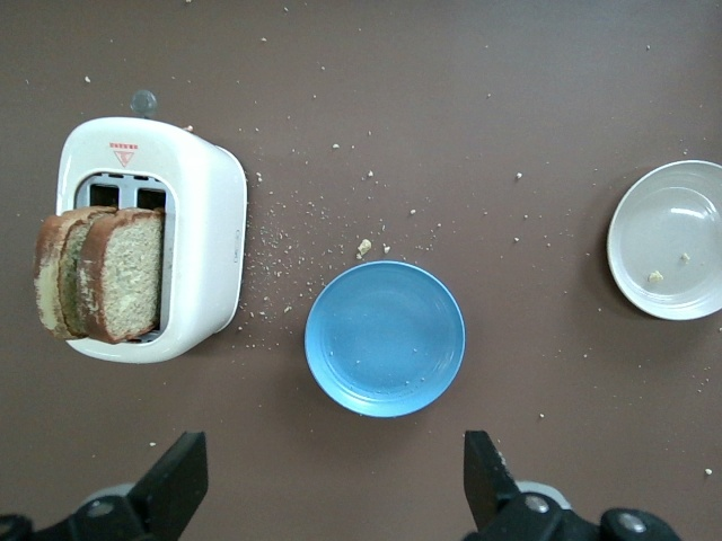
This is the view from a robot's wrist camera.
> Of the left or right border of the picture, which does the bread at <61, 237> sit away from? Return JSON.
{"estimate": "right"}
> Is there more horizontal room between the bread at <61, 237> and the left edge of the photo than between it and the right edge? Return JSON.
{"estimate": "no"}
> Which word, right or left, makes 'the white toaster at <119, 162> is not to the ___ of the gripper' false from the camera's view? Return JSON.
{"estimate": "left"}
